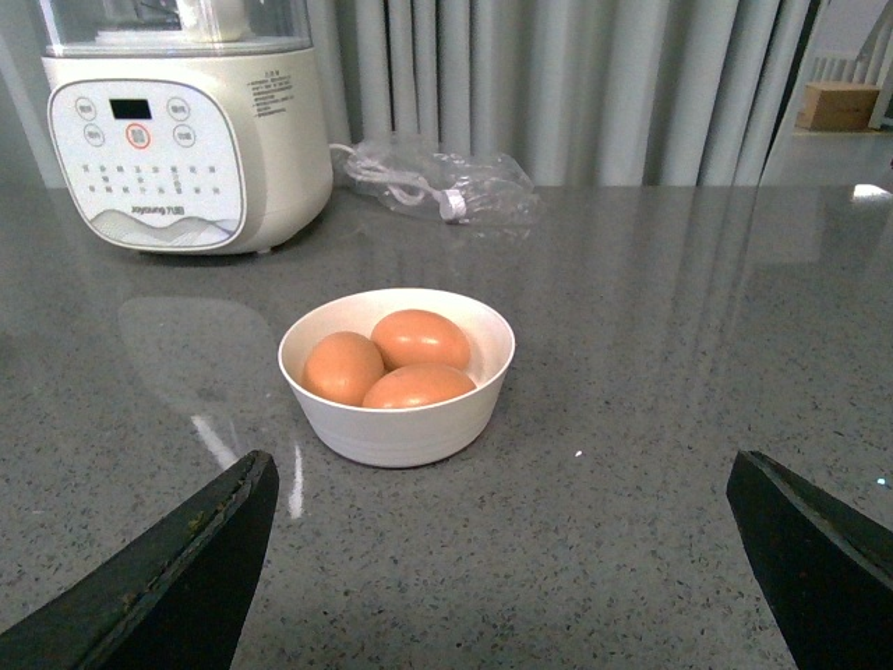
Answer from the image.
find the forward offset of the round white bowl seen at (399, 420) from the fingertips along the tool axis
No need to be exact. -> 11 centimeters
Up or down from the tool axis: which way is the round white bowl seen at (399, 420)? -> Down
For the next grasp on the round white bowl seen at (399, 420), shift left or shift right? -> Left
